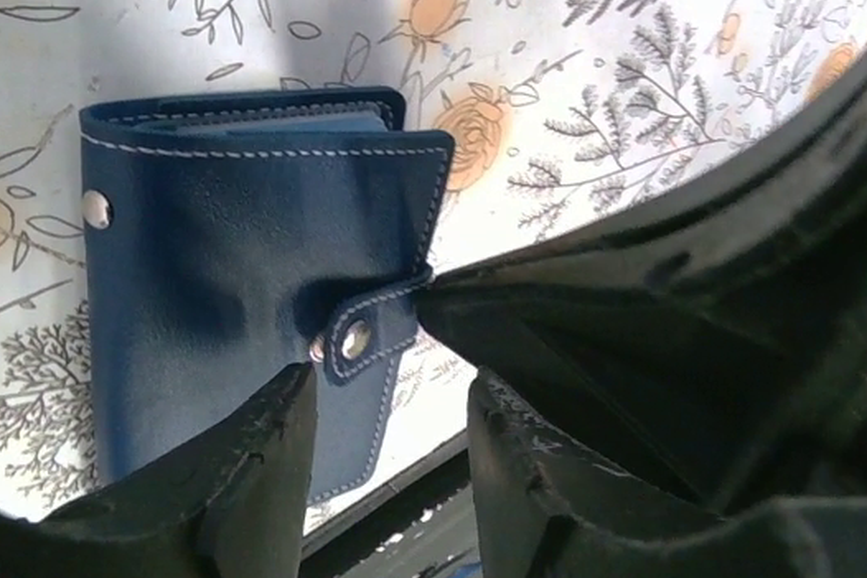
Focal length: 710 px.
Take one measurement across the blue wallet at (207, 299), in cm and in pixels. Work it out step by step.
Actual size ≈ 7.0 cm
Edges: (92, 305), (413, 290)
Size in pixels = √((413 - 92)² + (305 - 290)²) = 321 px
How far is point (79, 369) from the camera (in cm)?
14.8
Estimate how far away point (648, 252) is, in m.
0.12
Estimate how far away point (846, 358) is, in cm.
8.7
